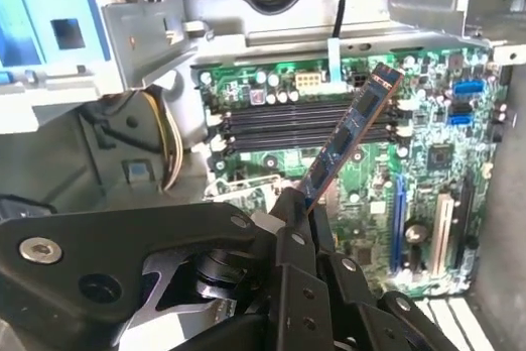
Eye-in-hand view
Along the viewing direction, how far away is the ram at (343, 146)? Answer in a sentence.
The depth of the ram at (343, 146) is 0.146 meters.

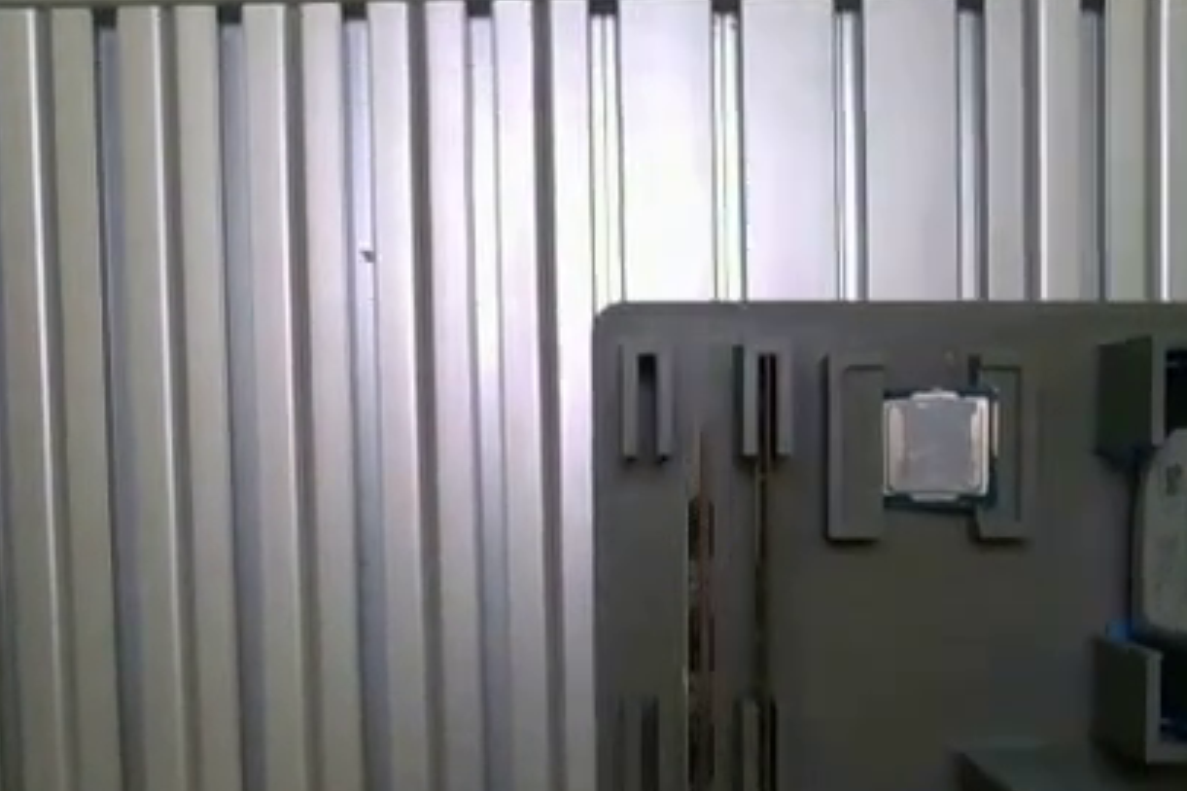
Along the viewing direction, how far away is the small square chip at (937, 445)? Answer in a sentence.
The depth of the small square chip at (937, 445) is 0.357 meters.

